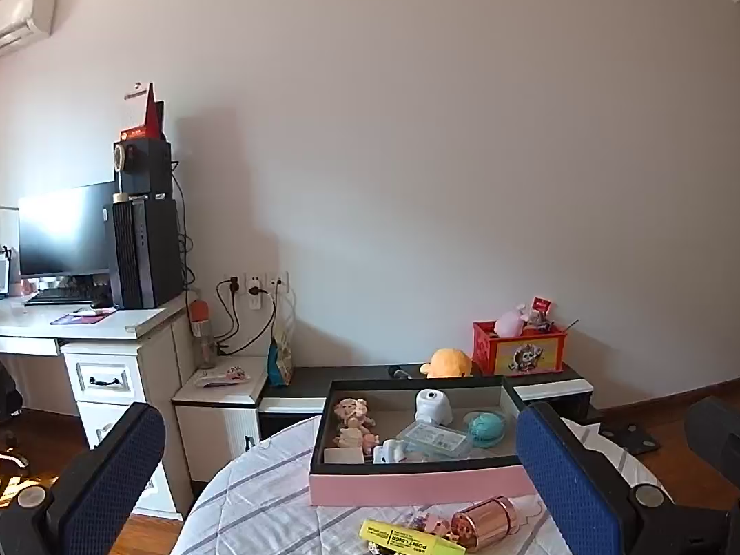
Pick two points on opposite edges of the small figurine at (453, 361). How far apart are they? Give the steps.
Actual size ~ 16.2 cm
Endpoints: (425, 363), (471, 361)
Size in the image = sqrt((471 - 425)**2 + (363 - 361)**2) = 46 px
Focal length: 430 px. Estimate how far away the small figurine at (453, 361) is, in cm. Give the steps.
Depth = focal length * actual size / size in the image = 430 * 16.2 / 46 = 151.4 cm
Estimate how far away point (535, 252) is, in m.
1.607
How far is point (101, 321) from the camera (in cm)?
121.8
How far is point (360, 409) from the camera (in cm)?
57.0
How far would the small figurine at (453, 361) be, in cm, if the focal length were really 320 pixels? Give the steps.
Depth = focal length * actual size / size in the image = 320 * 16.2 / 46 = 112.7 cm
